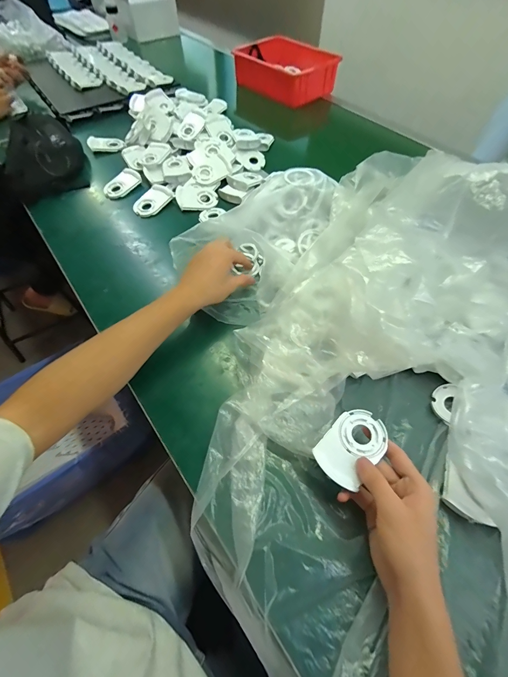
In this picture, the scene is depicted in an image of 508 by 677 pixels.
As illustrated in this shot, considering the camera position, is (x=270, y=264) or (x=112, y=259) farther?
(x=112, y=259)

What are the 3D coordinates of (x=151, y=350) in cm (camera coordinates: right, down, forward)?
(-13.3, 1.6, 39.1)

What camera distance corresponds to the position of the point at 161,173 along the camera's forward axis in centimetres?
67.7

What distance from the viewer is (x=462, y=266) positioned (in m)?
0.355

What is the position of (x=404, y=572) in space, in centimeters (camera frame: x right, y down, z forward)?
(12.5, 19.4, 25.1)

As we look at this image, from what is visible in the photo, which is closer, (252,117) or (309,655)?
(309,655)

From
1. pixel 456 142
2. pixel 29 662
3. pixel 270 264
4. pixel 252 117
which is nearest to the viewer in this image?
pixel 29 662

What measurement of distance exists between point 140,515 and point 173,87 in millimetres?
1184

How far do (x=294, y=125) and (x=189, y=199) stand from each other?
0.642 m

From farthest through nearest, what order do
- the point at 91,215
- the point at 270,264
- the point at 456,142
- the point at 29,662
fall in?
1. the point at 456,142
2. the point at 91,215
3. the point at 270,264
4. the point at 29,662

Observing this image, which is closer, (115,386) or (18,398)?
(18,398)

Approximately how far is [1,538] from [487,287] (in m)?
1.304

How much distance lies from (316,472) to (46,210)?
724mm

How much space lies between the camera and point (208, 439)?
1.218 feet

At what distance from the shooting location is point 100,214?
24.76 inches

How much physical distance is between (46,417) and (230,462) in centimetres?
20.0

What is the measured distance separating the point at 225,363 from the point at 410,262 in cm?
26.1

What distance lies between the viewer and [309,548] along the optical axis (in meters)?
0.305

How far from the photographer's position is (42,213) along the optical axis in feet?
2.076

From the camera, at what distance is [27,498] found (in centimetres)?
86.9

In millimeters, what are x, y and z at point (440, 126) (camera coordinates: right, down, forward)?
(798, -906, 1292)

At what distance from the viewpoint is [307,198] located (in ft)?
1.701

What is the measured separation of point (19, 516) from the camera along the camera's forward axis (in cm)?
87.4
